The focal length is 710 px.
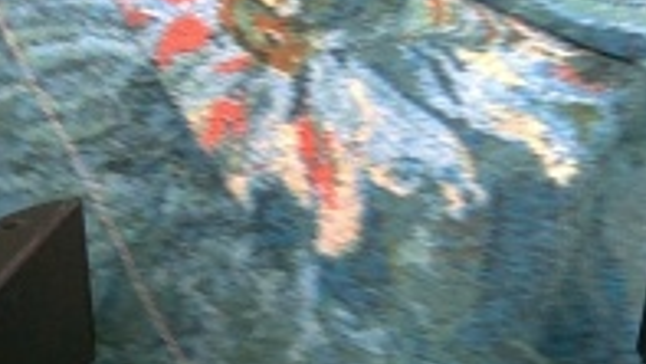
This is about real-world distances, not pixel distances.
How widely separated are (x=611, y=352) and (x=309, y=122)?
5.9cm

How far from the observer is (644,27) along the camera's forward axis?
13.1 centimetres

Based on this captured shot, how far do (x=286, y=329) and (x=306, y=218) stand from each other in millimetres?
18

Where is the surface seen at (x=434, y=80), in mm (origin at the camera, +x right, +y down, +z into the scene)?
(19, -18, 124)

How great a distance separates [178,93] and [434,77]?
0.145ft

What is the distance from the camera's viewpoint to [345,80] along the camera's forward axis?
123 millimetres

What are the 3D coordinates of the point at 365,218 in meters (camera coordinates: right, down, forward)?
(0.007, 0.006, 0.113)

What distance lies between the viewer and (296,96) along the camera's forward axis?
0.121 metres

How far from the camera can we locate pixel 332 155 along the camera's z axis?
0.116 meters

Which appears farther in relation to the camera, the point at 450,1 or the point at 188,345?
the point at 450,1

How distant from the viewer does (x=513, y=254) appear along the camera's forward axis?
0.112 meters

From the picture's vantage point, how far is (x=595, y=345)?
4.21 inches

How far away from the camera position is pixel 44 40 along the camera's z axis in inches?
4.76

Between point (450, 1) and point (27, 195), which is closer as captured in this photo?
point (27, 195)

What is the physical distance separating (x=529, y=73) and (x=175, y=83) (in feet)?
0.202

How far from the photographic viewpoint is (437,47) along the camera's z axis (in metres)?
0.128

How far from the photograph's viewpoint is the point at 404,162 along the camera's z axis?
11.7 cm

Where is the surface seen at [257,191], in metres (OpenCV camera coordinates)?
(-0.010, 0.002, 0.113)

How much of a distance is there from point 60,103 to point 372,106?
0.052m

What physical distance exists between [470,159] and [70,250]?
65mm
